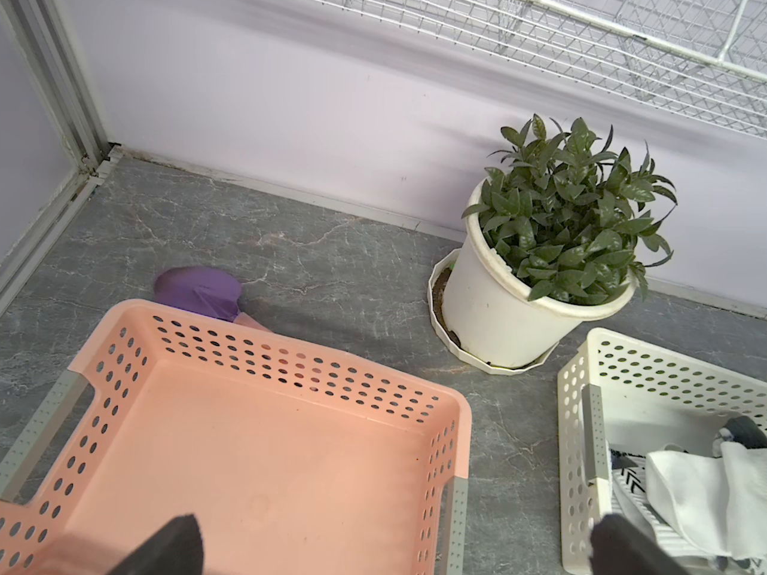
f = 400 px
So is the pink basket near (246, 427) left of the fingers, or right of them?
Left
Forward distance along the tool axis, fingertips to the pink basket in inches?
8.7in
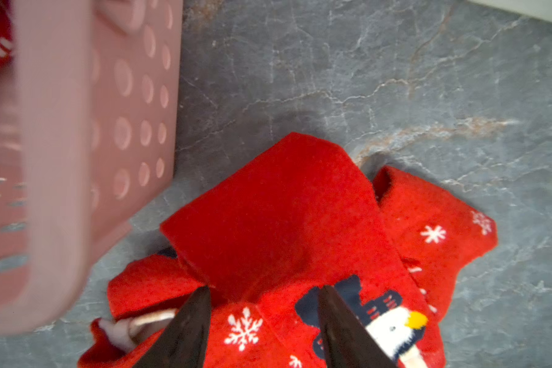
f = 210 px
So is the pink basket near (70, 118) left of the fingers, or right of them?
Left
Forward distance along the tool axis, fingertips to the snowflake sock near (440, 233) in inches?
1.1in
